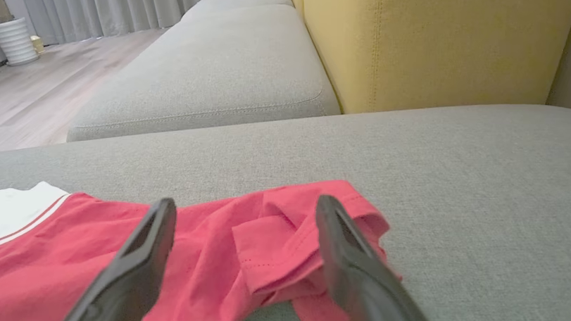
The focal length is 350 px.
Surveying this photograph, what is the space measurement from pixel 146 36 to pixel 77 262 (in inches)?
139.52

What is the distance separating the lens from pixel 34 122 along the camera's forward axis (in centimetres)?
163.1

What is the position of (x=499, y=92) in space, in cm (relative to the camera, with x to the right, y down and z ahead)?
(33.1, -10.5, 58.6)

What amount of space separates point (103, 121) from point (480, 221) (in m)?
0.638

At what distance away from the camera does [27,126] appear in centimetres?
158.8

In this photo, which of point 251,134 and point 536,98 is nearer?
point 251,134

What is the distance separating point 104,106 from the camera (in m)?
0.679

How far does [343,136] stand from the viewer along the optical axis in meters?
0.422

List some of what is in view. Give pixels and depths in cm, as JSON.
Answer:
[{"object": "crumpled red folds", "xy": [282, 250], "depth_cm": 19.2}]

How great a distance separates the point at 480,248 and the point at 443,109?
280 millimetres

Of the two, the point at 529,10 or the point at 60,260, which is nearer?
the point at 60,260

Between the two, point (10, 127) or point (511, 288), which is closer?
point (511, 288)

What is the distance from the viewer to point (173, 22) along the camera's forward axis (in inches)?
141.19

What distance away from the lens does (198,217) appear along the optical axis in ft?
0.894

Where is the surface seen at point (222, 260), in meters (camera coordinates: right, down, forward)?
(-0.040, 0.064, 0.215)

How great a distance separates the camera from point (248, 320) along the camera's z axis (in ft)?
0.710

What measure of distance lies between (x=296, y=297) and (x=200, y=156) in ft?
0.771

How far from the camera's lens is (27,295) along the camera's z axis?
0.191 meters
